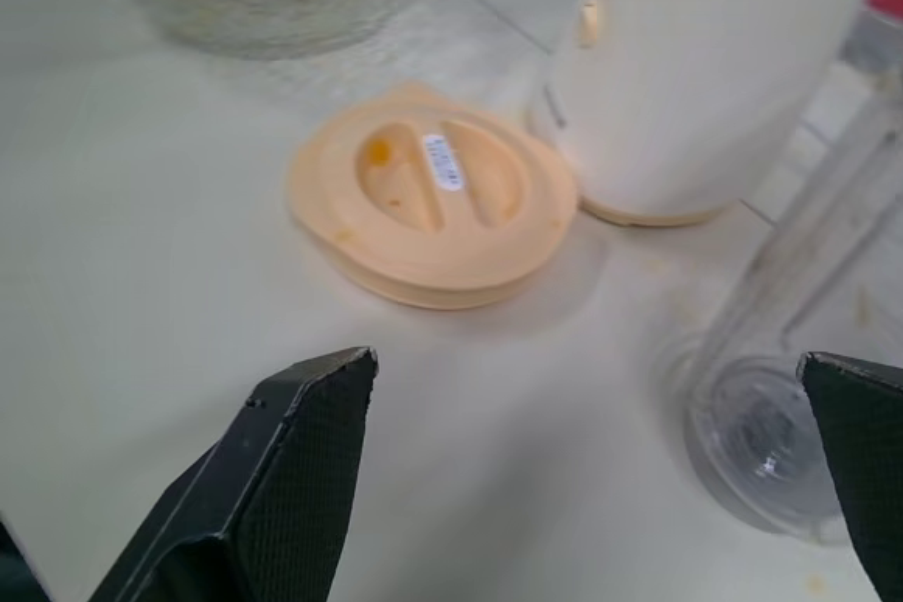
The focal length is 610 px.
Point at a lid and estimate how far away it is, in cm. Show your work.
Position in the image: (429, 195)
Edge pixels: (306, 141), (548, 262)
Span in pixels = √((548 - 306)² + (262 - 141)²) = 271 px
Actual span ≈ 12.3 cm
Distance = focal length × actual span / span in pixels = 610 × 12.3 / 271 = 27.7 cm
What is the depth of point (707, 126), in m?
0.277
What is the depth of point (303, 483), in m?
0.071
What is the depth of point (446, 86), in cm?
36.3
